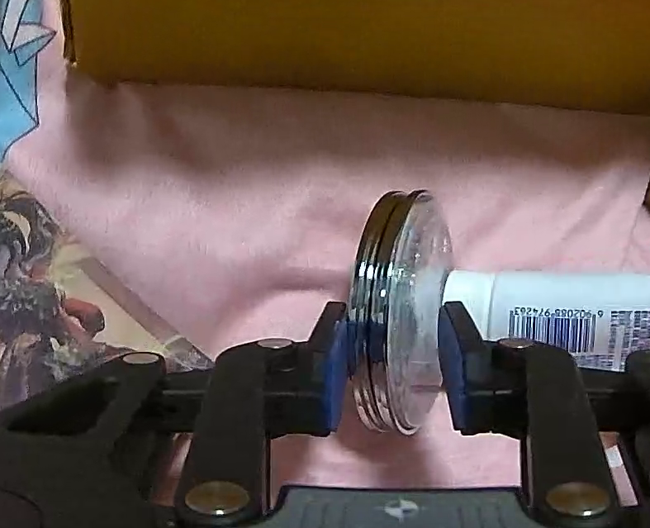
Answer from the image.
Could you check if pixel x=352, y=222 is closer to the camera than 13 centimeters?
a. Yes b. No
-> b
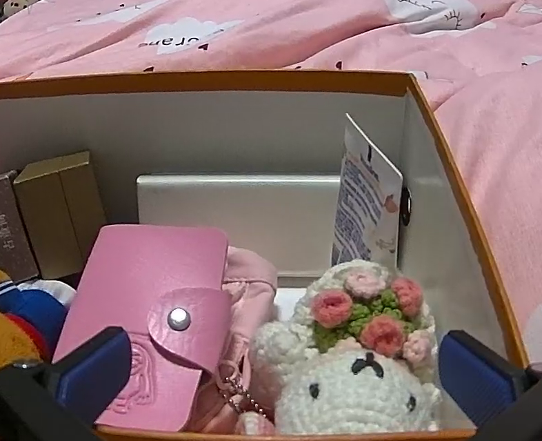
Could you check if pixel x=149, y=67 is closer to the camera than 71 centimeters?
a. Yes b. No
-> a
